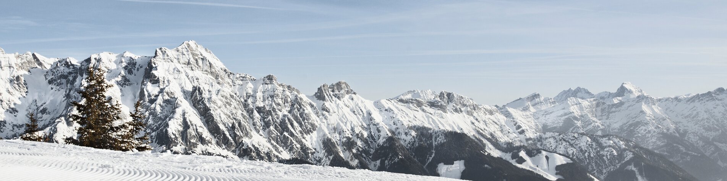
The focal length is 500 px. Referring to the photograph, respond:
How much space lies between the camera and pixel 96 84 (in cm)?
7981

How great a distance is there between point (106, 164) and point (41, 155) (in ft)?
31.8

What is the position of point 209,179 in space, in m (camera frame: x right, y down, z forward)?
(-10.59, 6.12, 34.66)

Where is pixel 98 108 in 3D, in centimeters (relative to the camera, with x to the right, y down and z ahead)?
(-4208, 279, 7994)

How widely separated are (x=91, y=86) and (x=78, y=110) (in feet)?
13.6

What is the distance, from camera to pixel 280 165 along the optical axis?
49062mm

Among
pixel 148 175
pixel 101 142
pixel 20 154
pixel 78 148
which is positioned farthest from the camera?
pixel 101 142

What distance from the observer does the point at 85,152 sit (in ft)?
164

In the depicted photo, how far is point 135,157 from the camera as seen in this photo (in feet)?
153

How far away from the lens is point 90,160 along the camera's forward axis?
1671 inches

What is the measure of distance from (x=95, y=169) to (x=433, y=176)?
103 ft

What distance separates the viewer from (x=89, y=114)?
78.7m

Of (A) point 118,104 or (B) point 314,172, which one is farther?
(A) point 118,104

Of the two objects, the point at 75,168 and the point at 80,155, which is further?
the point at 80,155

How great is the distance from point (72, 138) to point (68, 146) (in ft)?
78.0

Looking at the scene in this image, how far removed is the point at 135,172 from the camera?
117ft

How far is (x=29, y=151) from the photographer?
47250 millimetres

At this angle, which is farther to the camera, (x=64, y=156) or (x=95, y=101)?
(x=95, y=101)

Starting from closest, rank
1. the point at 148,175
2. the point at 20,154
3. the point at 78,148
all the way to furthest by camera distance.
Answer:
the point at 148,175 < the point at 20,154 < the point at 78,148

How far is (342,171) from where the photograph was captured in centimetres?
4816

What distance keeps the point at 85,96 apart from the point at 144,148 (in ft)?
40.4

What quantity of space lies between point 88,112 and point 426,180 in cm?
5911

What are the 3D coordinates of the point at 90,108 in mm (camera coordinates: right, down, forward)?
(-42581, 2803, 78625)
